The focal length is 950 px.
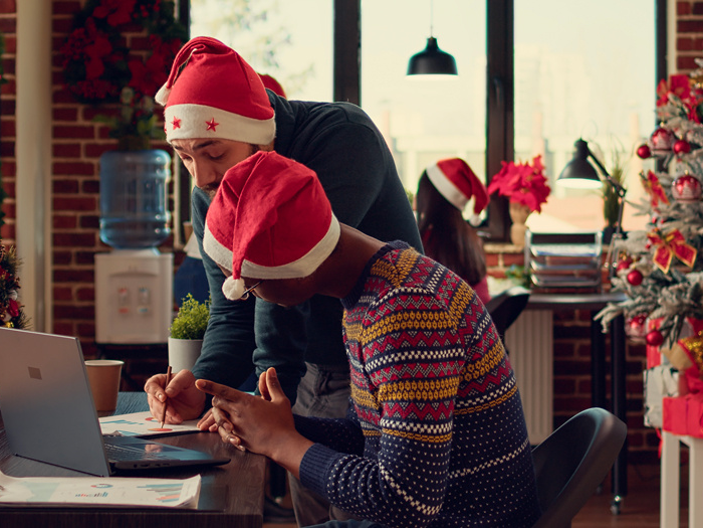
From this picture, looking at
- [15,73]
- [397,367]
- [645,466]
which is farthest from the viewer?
[645,466]

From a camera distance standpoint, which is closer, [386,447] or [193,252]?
[386,447]

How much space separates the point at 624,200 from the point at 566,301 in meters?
0.45

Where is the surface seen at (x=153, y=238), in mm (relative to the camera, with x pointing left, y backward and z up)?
(890, -4240, 113)

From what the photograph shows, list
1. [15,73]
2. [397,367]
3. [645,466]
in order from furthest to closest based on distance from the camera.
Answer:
[645,466], [15,73], [397,367]

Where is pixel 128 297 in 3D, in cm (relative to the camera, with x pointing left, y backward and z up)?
(95, -402, -14)

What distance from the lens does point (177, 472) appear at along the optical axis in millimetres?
1302

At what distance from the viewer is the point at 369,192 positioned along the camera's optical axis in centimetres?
168

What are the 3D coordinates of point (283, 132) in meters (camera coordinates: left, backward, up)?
(0.12, -1.72, 0.24)

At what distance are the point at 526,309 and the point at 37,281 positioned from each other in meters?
2.12

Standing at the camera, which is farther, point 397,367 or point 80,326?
point 80,326

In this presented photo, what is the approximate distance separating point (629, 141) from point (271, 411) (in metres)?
3.70

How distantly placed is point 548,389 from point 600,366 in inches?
14.9

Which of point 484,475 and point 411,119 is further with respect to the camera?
point 411,119

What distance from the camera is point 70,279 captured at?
4359 millimetres

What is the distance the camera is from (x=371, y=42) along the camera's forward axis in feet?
15.1

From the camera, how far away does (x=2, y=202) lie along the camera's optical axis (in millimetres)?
3593

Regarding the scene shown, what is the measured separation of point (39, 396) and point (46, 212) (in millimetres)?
3148

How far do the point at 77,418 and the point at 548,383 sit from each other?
3357 millimetres

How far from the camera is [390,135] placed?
4657 millimetres

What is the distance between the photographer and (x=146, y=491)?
1.18 meters

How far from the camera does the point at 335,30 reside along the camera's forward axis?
180 inches

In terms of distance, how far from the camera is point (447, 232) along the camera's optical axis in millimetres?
3462
